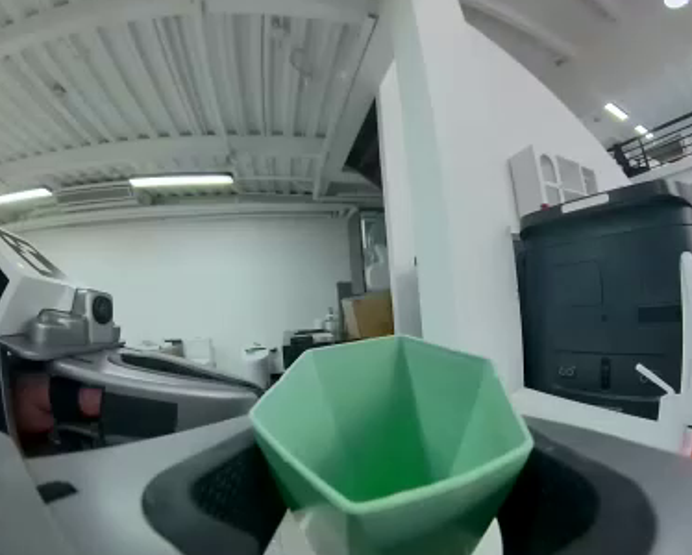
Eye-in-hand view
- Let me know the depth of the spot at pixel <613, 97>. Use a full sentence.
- In camera coordinates, the spot at pixel <613, 97> has a depth of 3.33 meters.
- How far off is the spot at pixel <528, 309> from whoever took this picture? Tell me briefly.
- The depth of the spot at pixel <528, 309> is 0.77 meters.
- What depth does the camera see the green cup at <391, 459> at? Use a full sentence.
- The green cup at <391, 459> appears at a camera distance of 0.10 meters.
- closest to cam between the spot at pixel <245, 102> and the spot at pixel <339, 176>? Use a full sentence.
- For the spot at pixel <245, 102> versus the spot at pixel <339, 176>, closer to the camera is the spot at pixel <245, 102>.
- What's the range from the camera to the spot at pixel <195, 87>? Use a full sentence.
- The spot at pixel <195, 87> is at a depth of 2.02 meters.
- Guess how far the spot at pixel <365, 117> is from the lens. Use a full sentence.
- Along the camera's viewing axis, the spot at pixel <365, 117> is 2.26 meters out.
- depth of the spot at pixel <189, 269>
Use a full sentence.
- Seen from the camera, the spot at pixel <189, 269> lies at a depth of 3.92 meters.
